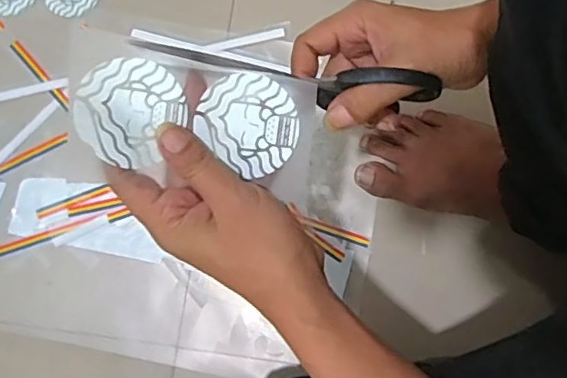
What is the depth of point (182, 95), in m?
0.360
